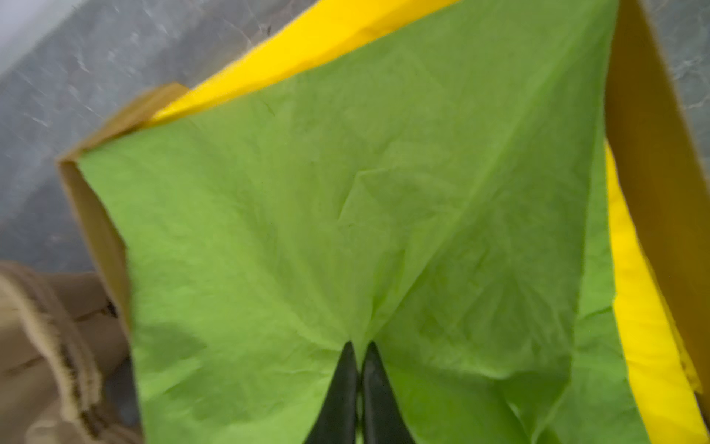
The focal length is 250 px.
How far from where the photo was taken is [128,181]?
108 mm

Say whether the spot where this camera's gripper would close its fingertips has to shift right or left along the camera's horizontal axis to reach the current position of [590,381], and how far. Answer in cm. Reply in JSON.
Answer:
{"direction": "right", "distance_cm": 8.7}

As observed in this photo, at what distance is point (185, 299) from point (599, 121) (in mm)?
171

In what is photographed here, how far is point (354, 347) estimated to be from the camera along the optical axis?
9.5 centimetres

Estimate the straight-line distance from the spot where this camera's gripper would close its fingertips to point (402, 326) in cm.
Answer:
2.1

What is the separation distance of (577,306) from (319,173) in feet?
0.352

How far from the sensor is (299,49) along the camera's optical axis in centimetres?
9.5

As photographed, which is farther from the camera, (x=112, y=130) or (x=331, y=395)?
(x=112, y=130)

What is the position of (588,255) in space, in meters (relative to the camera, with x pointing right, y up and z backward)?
(0.082, -0.014, -0.089)

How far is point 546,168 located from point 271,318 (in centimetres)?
12.0

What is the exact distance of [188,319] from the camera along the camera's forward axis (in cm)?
11.1

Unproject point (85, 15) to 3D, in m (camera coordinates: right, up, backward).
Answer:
(-0.178, 0.121, -0.162)

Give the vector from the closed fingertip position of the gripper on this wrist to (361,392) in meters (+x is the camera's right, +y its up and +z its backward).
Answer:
(0.002, 0.003, 0.024)

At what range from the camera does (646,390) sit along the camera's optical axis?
9.3 cm

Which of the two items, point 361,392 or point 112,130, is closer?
point 361,392

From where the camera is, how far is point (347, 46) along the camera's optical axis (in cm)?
9.5

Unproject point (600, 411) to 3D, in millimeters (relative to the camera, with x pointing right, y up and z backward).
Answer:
(89, -68, -91)

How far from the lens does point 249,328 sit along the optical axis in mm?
109

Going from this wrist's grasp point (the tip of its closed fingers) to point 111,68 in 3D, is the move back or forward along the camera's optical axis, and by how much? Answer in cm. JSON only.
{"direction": "forward", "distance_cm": 6.8}

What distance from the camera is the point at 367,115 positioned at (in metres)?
0.097

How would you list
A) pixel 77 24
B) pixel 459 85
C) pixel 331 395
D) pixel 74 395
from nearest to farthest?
pixel 331 395 < pixel 459 85 < pixel 74 395 < pixel 77 24

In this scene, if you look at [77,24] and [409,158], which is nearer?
[409,158]

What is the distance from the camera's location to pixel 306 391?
107 millimetres

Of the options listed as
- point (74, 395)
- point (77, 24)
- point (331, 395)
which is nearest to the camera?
point (331, 395)

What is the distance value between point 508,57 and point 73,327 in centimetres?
24.5
